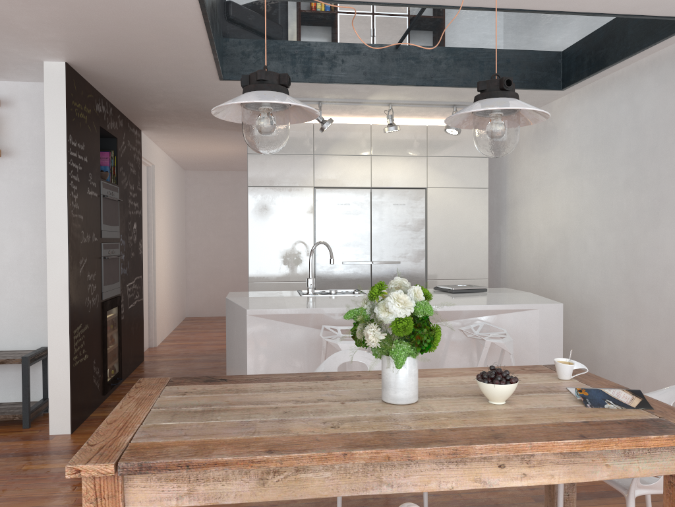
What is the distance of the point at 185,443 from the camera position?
1653 millimetres

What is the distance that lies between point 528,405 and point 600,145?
3.00 metres

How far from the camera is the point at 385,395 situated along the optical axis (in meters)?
2.06

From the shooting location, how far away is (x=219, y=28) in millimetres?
3916

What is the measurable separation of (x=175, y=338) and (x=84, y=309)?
368 centimetres

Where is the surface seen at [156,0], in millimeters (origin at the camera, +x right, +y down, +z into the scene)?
(-905, -1261, 2924)

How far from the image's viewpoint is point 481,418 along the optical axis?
1.87 metres

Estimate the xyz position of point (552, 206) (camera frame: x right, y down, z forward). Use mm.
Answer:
(1879, -407, 5120)

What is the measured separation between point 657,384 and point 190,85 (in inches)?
154

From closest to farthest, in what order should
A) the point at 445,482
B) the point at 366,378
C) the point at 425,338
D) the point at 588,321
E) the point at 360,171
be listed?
the point at 445,482
the point at 425,338
the point at 366,378
the point at 588,321
the point at 360,171

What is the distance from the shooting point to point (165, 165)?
7.94 m

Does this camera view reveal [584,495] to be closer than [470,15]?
Yes

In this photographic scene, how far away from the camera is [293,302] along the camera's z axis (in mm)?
3967

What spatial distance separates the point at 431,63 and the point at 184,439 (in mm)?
3674

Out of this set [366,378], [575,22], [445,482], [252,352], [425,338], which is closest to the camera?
[445,482]

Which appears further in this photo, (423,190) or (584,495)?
(423,190)

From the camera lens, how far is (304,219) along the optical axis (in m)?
5.66

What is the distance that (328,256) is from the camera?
18.7 feet

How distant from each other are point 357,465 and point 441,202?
444 centimetres

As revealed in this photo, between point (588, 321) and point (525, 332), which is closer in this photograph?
point (525, 332)

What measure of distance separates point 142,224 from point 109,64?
2632 millimetres

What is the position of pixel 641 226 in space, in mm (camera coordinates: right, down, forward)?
(2036, -179, 3921)

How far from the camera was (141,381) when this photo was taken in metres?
2.39
